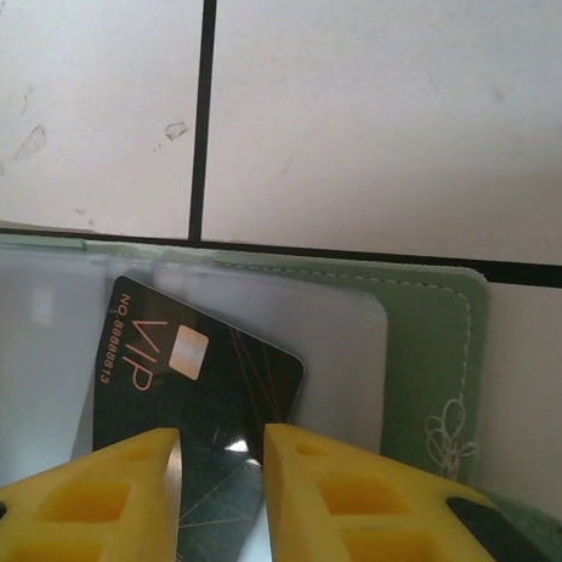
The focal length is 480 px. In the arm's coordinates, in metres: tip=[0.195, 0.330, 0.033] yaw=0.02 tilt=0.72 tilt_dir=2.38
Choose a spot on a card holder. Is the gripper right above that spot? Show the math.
Card holder: at (436, 345)
Spot straight below the gripper: (257, 431)
Offset right in the picture ~ 0.035 m
Offset up in the picture ~ 0.019 m
Picture right, in the arm's axes = (cos(yaw), sin(yaw)) = (cos(0.02), sin(0.02)) = (1.000, 0.020)
Picture up, in the arm's axes = (-sin(yaw), cos(yaw)) = (-0.020, 1.000)
Move = offset right * picture right + offset up * picture up = 0.035 * (1.000, 0.020) + 0.019 * (-0.020, 1.000) = (0.035, 0.020) m
Goal = tip + move = (0.195, 0.330) + (0.035, 0.020) = (0.230, 0.350) m
Length of the move = sqrt(0.035**2 + 0.020**2) = 0.040 m
Lined up (within 0.02 m)? 0.040 >= 0.02, so no
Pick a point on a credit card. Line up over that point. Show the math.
Credit card: at (200, 381)
Spot straight below the gripper: (257, 431)
Offset right in the picture ~ -0.014 m
Offset up in the picture ~ 0.010 m
Picture right, in the arm's axes = (cos(yaw), sin(yaw)) = (cos(0.02), sin(0.02)) = (1.000, 0.020)
Picture up, in the arm's axes = (-sin(yaw), cos(yaw)) = (-0.020, 1.000)
Move = offset right * picture right + offset up * picture up = -0.014 * (1.000, 0.020) + 0.010 * (-0.020, 1.000) = (-0.014, 0.010) m
Goal = tip + move = (0.195, 0.330) + (-0.014, 0.010) = (0.181, 0.340) m
Length of the move = sqrt((-0.014)**2 + 0.010**2) = 0.017 m
Lined up already (within 0.02 m)? 0.017 < 0.02, so yes
